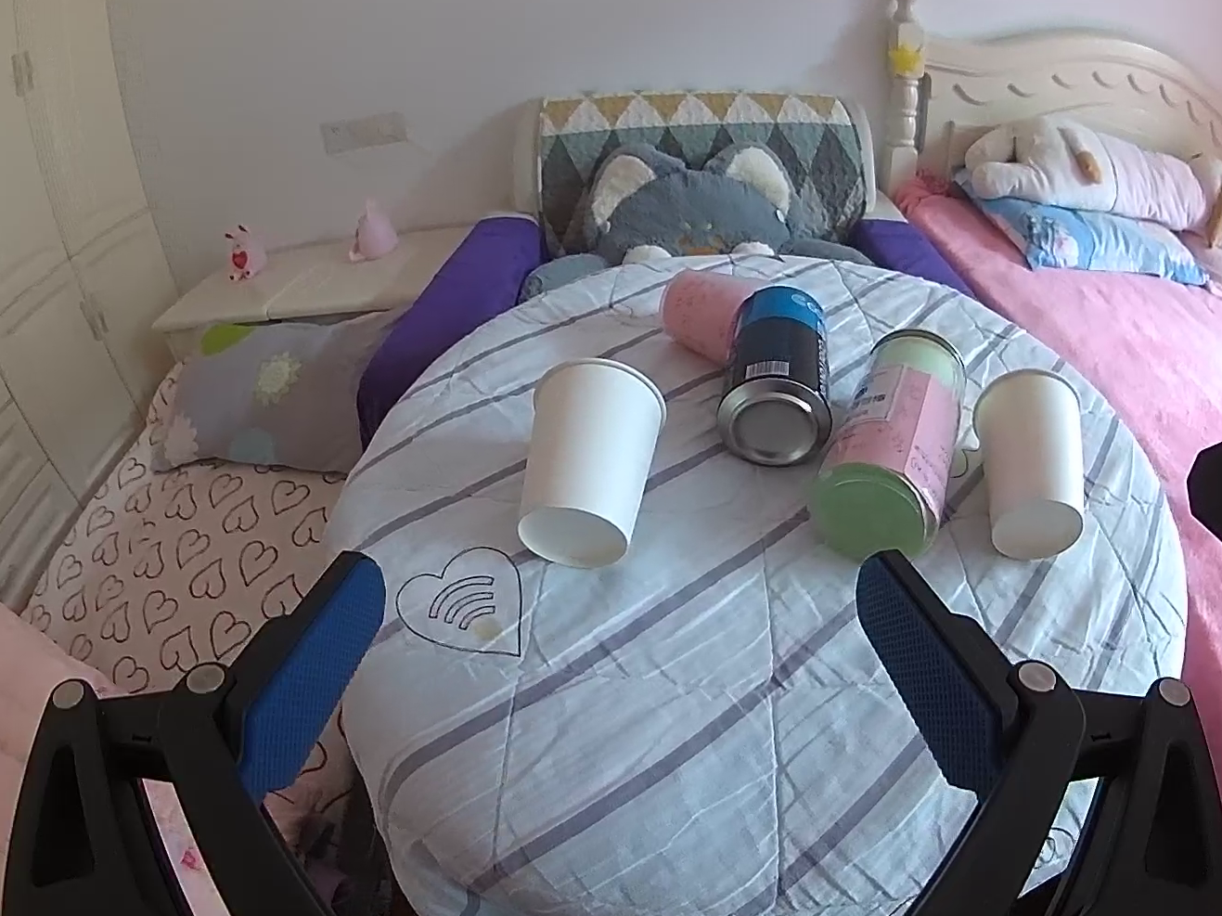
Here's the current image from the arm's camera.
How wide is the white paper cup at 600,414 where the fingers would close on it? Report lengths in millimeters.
58 millimeters
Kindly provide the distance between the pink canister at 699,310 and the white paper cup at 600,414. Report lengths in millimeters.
142 millimeters
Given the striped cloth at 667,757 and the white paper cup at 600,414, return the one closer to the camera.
the striped cloth
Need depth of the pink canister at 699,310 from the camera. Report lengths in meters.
0.386 meters
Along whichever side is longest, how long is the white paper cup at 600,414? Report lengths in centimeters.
10.4 centimeters
